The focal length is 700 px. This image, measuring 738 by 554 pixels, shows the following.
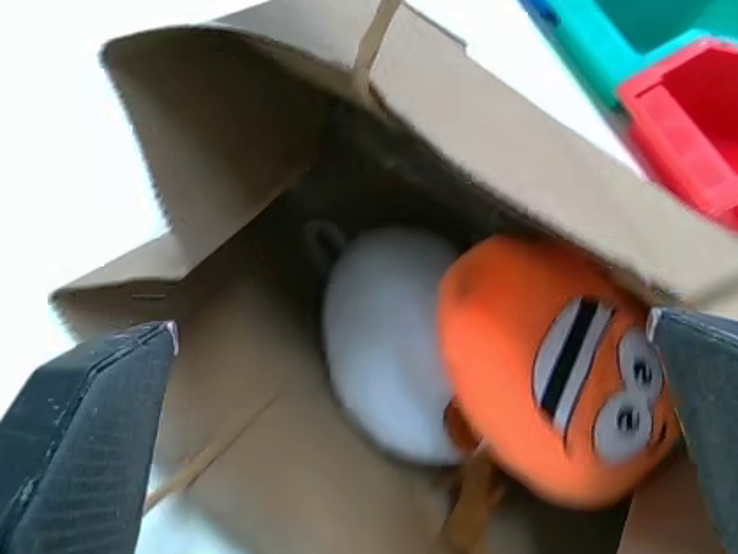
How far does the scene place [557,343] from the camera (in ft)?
0.614

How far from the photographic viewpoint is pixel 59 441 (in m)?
0.065

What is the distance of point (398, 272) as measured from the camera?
0.753ft

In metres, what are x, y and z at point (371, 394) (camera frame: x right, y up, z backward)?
(0.001, -0.038, -0.226)

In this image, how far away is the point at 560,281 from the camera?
0.191 meters

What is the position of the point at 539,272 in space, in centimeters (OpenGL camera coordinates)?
(4.7, 0.1, -19.2)

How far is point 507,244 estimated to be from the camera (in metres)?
0.198

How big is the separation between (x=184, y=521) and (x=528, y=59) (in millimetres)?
431

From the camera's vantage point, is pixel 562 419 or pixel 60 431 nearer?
pixel 60 431

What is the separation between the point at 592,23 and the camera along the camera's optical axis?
52.1 cm

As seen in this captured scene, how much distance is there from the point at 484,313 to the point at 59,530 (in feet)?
0.465

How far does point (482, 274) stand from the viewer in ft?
0.640

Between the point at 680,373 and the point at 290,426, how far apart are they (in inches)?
6.13

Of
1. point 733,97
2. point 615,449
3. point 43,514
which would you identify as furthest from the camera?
point 733,97

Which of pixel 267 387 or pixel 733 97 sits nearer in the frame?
pixel 267 387

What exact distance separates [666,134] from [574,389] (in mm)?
333

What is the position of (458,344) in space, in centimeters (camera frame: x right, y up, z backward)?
(2.4, -1.9, -19.2)

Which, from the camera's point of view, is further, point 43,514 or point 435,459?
point 435,459

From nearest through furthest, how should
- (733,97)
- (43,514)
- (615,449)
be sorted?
(43,514), (615,449), (733,97)

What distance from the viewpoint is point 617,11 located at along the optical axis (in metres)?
0.571

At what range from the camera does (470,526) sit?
0.224 m

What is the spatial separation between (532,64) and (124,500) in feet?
1.639

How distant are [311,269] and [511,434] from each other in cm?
10.8
